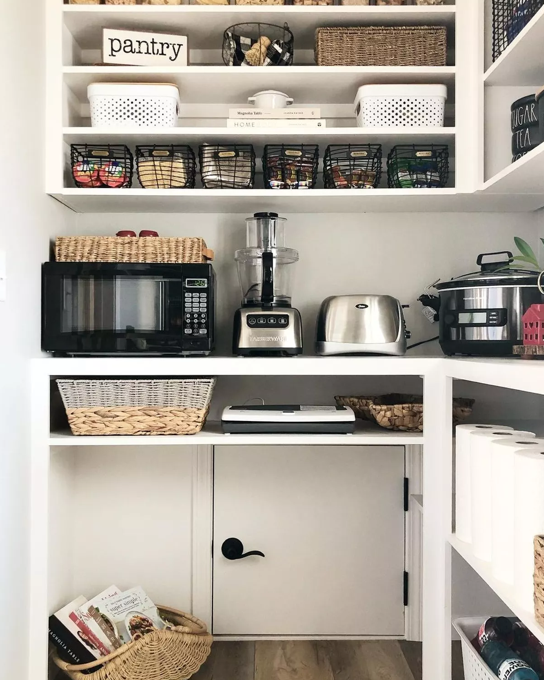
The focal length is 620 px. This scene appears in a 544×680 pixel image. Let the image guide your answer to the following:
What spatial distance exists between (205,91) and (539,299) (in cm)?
121

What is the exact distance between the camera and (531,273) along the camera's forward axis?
5.27ft

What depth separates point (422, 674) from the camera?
5.74 feet

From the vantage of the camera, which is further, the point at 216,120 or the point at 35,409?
the point at 216,120

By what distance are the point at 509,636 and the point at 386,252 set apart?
1.24 metres

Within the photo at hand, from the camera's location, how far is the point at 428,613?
66.5 inches

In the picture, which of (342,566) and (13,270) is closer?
(13,270)

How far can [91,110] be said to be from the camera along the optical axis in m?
1.86

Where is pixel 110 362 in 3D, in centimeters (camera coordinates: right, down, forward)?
(-45, 6, 172)

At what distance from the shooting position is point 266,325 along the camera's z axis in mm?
1850

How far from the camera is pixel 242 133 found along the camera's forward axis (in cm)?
182

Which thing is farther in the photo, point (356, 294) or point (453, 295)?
point (356, 294)

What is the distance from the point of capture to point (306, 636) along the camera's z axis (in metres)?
2.05

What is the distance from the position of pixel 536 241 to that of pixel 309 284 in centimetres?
80

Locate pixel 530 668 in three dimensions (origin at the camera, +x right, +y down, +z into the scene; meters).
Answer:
(0.54, 0.69, 1.30)

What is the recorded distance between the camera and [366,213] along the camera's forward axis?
2161 mm

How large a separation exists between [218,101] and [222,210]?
364 mm

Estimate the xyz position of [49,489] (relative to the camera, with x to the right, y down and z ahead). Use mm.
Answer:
(-621, 419, 1730)

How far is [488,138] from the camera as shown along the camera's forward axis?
178 centimetres

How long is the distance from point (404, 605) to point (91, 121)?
183 cm

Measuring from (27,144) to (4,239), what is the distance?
32cm
